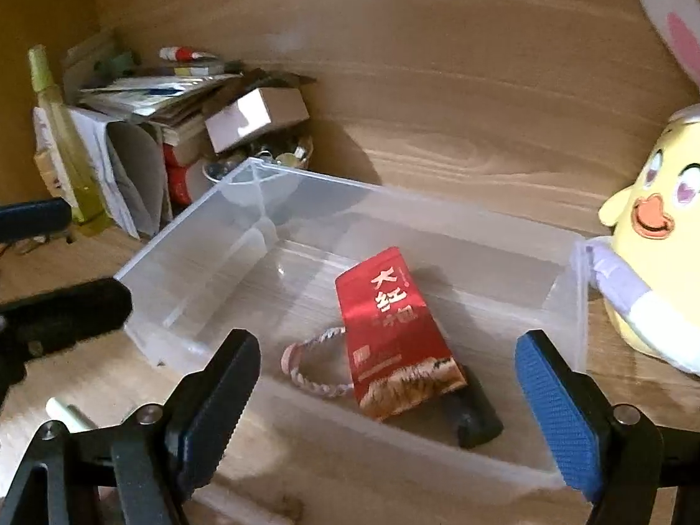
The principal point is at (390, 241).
Question: Estimate the offset from the camera to the red tea packet in inches, expressed along x right, y down, z forward.
Answer: (0.3, 2.5, 7.7)

